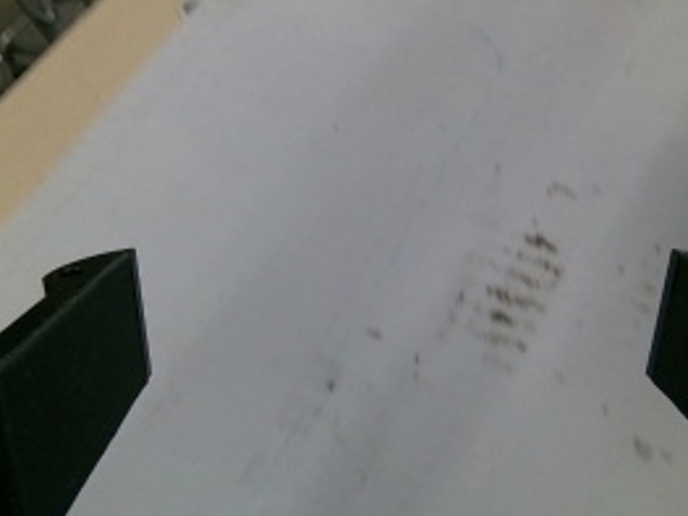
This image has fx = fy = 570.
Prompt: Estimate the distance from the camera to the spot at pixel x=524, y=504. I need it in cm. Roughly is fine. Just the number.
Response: 24

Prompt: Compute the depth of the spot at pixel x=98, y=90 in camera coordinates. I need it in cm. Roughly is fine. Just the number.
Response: 38

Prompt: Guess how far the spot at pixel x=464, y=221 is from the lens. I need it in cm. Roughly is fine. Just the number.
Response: 29

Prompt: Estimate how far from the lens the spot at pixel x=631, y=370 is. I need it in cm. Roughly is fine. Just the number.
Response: 25

